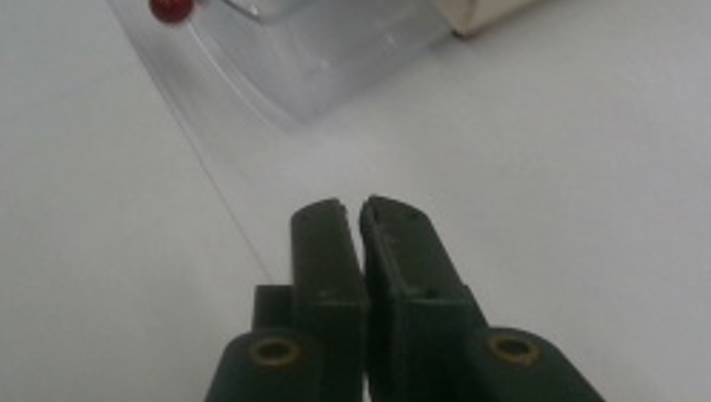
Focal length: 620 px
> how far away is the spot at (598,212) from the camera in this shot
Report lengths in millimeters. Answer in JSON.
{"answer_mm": 229}
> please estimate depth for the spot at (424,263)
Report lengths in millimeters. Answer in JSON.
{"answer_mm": 84}
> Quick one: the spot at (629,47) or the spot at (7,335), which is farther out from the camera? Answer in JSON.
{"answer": "spot at (629,47)"}
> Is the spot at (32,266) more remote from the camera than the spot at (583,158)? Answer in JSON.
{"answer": false}
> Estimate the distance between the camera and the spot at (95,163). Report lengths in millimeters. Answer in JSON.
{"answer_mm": 231}
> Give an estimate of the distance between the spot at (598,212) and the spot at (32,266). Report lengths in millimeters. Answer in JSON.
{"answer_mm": 201}
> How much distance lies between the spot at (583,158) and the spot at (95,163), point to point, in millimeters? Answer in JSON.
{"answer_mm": 185}
